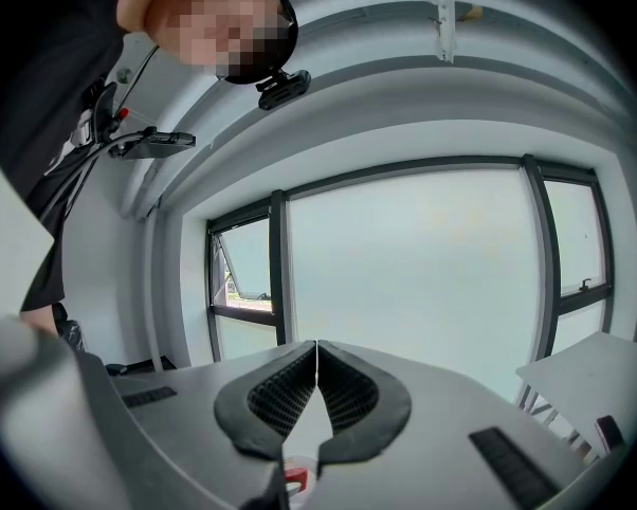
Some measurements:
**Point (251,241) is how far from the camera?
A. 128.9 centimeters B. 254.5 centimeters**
A. 128.9 centimeters

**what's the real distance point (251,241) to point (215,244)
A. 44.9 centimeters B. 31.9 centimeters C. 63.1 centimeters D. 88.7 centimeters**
A. 44.9 centimeters

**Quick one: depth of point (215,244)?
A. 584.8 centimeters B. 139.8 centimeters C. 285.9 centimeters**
B. 139.8 centimeters

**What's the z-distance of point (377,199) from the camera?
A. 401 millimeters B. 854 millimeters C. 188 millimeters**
B. 854 millimeters

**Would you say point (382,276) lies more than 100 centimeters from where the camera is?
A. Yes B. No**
B. No

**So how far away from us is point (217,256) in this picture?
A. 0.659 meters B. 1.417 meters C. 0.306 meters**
B. 1.417 meters

